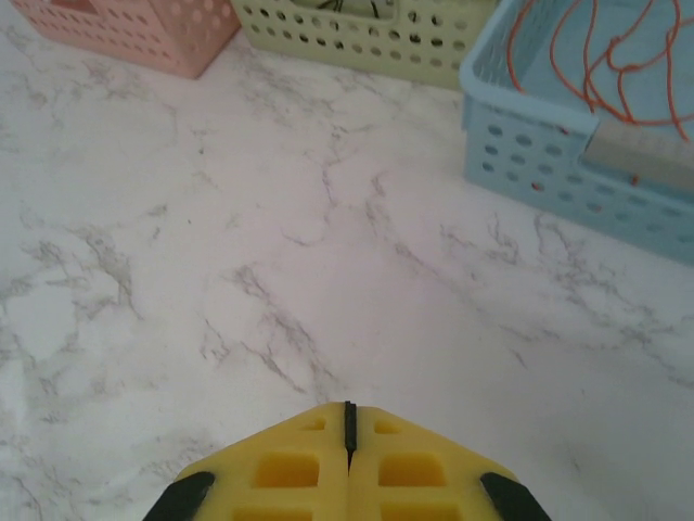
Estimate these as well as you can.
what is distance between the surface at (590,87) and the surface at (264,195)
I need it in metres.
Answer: Somewhere around 0.228 m.
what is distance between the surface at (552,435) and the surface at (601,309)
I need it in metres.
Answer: Somewhere around 0.071 m.
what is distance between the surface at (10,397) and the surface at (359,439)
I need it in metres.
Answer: Somewhere around 0.268 m.
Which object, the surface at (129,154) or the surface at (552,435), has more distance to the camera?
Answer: The surface at (129,154) is more distant.
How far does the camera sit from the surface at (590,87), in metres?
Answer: Looks like 0.281 m.
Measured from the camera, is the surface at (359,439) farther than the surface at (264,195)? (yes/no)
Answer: no
